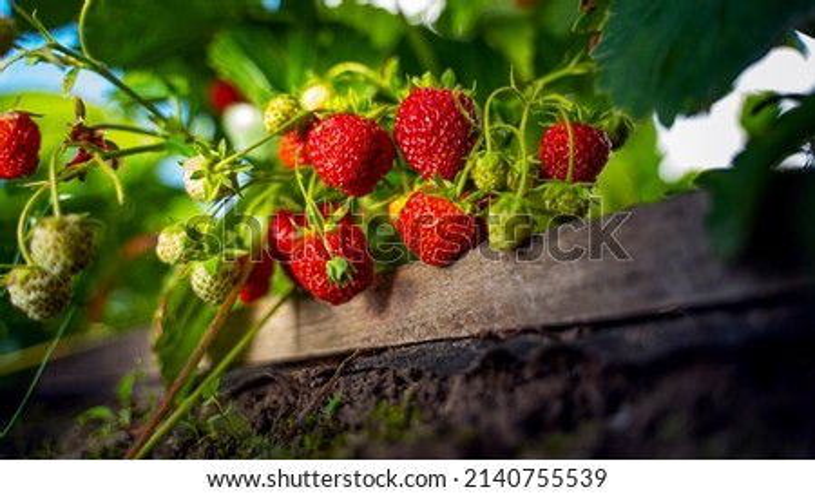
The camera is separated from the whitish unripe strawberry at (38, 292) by 0.462 m.
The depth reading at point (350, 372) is 0.487 m.
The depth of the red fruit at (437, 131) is 0.457 m.
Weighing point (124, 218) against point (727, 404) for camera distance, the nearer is point (727, 404).
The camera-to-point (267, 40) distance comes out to 0.604 m.
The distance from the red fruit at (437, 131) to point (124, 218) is 0.257 m.
